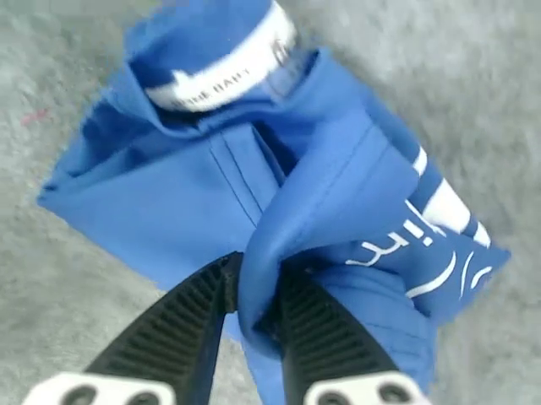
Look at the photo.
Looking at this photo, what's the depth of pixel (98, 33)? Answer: 14.2 cm
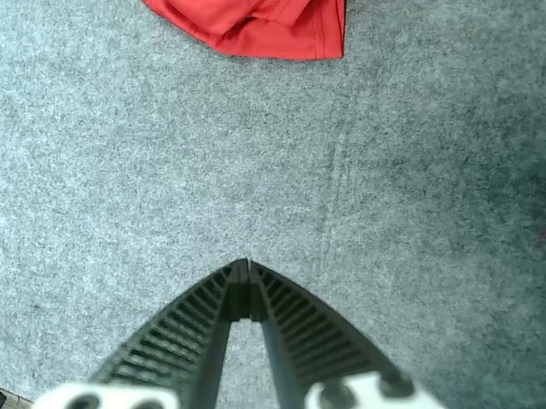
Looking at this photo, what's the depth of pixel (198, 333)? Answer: 9.9 cm
